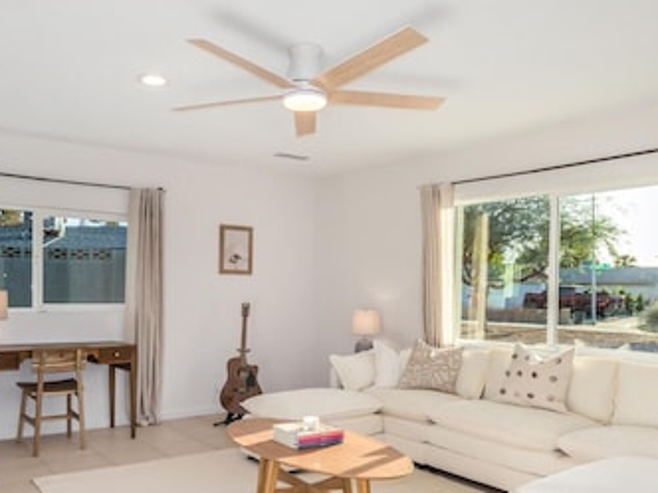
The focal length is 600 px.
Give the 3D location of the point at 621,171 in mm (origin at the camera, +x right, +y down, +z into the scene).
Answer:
(1970, -501, 4451)

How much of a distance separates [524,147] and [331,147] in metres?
1.55

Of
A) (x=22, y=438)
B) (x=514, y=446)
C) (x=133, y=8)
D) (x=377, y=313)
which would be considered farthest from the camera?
(x=377, y=313)

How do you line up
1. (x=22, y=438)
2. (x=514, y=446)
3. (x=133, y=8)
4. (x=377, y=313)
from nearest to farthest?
(x=133, y=8)
(x=514, y=446)
(x=22, y=438)
(x=377, y=313)

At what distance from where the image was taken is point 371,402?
15.2 feet

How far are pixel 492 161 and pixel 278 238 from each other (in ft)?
7.91

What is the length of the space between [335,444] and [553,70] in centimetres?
239

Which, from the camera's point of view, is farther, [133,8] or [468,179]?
[468,179]

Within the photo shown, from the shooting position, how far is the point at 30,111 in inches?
166

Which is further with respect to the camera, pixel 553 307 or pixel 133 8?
pixel 553 307

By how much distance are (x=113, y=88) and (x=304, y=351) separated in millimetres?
3904

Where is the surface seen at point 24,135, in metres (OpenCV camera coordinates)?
(-2.57, -0.94, 4.90)

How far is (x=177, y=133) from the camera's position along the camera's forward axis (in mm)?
4867

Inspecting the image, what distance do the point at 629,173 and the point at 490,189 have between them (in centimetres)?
108

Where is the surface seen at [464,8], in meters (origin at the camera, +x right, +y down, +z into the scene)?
(0.57, -1.02, 2.78)

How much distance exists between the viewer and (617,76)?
12.2ft

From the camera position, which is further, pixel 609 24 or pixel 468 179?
pixel 468 179

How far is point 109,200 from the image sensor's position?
17.7 ft

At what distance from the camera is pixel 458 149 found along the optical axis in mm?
5495

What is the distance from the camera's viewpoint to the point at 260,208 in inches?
254

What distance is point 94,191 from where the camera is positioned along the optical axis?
529cm

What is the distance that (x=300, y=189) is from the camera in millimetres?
6825

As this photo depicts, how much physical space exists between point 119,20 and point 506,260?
3.66m
